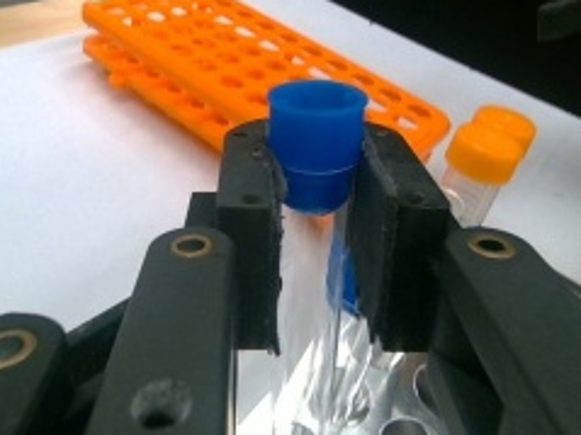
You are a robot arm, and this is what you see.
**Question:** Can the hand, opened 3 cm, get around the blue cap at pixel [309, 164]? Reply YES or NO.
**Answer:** YES

